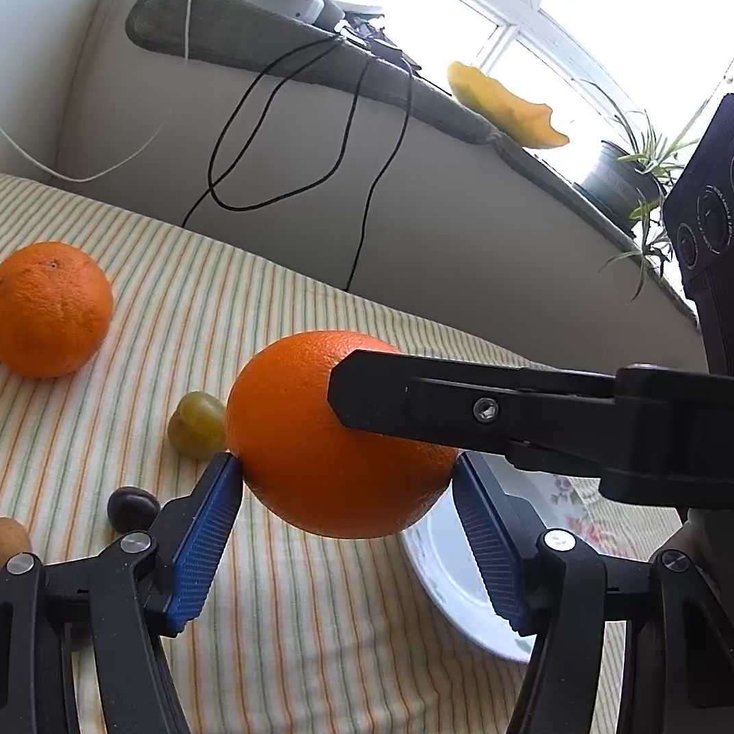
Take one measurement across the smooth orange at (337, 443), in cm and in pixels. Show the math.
Physical size ≈ 6.4 cm
Opposite edges: (278, 341), (390, 533)
Size in pixels = √((390 − 278)² + (533 − 341)²) = 222 px
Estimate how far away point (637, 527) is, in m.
0.341
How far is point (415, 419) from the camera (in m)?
0.086
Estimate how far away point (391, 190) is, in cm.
45.7
